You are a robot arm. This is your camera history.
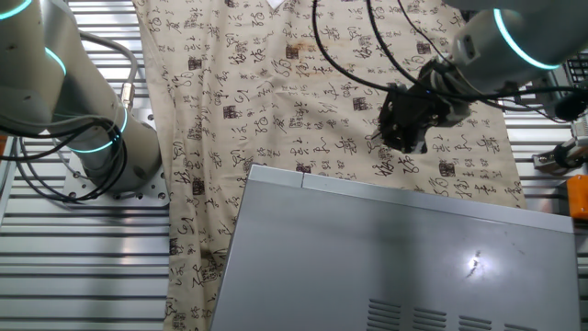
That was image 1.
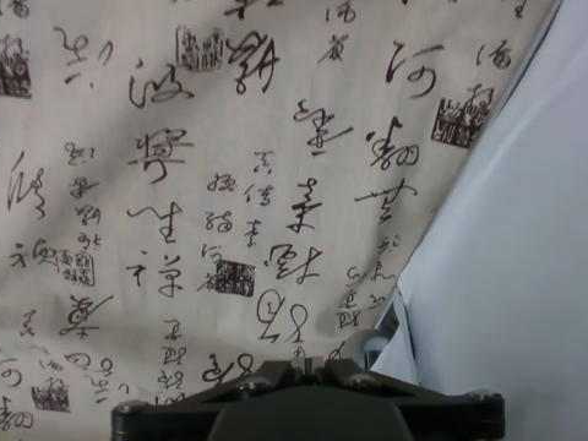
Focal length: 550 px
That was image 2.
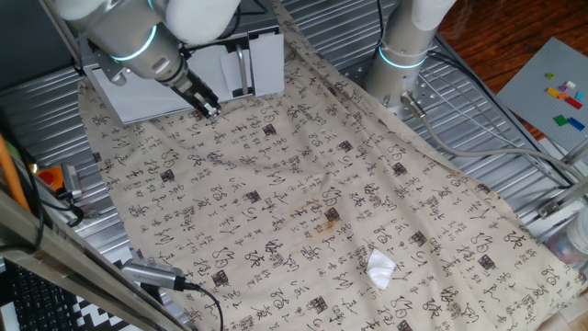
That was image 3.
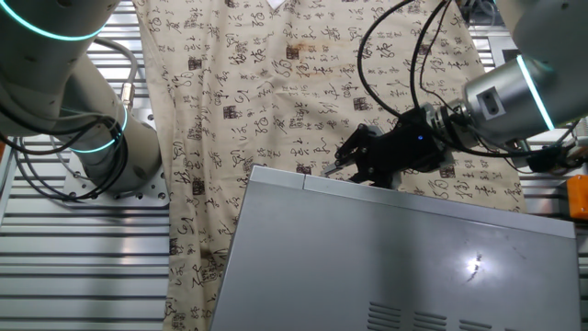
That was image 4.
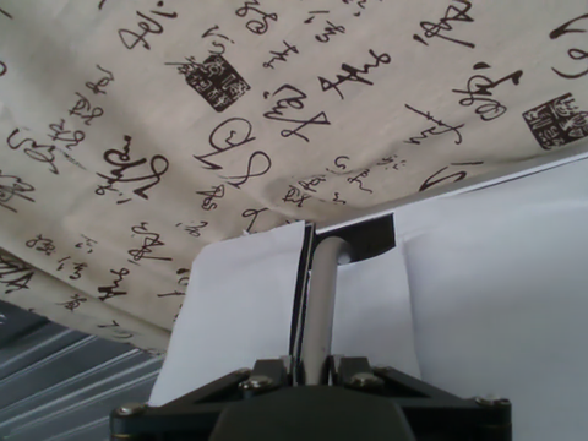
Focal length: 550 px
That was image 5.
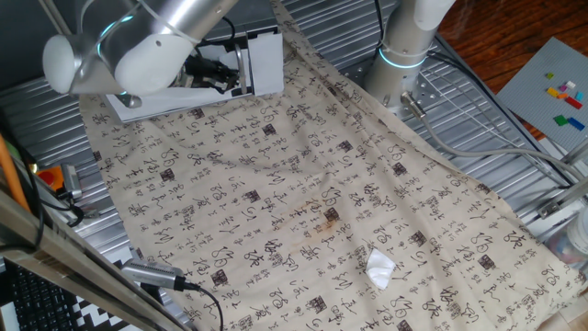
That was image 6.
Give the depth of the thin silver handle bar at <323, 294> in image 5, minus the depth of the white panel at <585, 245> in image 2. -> 8.4 centimeters
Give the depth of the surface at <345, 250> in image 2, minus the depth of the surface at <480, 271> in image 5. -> 12.0 centimeters
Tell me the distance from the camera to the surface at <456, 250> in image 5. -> 28.4 centimeters
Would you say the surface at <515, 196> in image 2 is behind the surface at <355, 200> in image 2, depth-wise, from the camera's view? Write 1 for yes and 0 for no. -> 0
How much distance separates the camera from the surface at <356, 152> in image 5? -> 34.7 centimeters
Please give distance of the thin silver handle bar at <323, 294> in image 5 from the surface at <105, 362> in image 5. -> 37.7 centimeters
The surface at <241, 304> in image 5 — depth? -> 33.1 centimeters
